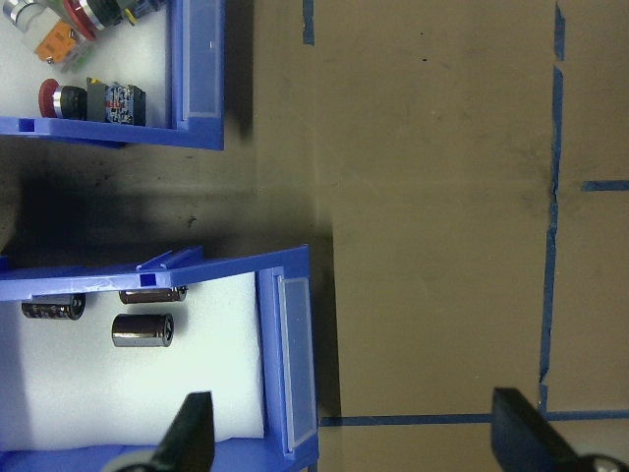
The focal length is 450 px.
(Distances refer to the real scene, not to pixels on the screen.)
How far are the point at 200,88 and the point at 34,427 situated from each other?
13.83 inches

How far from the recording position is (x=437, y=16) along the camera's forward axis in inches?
16.46

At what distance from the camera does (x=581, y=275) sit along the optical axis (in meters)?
0.45

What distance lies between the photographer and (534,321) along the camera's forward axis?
1.494 feet

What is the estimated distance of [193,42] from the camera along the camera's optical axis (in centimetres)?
34.4

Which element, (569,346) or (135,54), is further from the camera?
(569,346)

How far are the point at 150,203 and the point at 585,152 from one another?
1.373 ft

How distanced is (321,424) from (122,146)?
335 millimetres

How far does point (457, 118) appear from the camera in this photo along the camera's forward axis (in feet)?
1.41

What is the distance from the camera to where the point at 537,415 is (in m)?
0.13

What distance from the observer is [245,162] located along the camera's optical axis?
43.0 cm

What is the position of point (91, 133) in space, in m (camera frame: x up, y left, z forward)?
(0.068, 0.151, 0.303)

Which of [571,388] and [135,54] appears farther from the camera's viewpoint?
[571,388]

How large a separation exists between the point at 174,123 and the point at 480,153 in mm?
283

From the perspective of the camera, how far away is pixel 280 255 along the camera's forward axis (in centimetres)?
36.8

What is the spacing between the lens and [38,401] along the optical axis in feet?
1.39

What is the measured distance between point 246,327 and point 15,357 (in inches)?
8.47

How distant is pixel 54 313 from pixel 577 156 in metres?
0.49

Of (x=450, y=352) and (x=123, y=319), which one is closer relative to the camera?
(x=123, y=319)

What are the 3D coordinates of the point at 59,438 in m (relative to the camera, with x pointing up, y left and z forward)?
(-0.192, 0.245, 0.428)

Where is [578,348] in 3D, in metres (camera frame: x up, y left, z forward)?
(-0.115, -0.264, 0.460)
